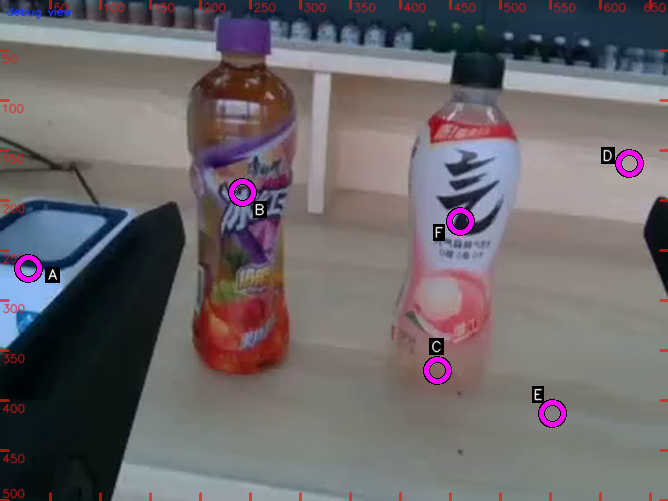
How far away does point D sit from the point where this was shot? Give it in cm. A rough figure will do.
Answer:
64 cm
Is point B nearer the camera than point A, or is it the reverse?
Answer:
point B
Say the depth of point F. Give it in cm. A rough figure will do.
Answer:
34 cm
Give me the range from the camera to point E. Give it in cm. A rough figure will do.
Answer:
38 cm
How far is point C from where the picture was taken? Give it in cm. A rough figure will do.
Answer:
38 cm
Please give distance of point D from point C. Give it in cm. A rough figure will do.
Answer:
41 cm
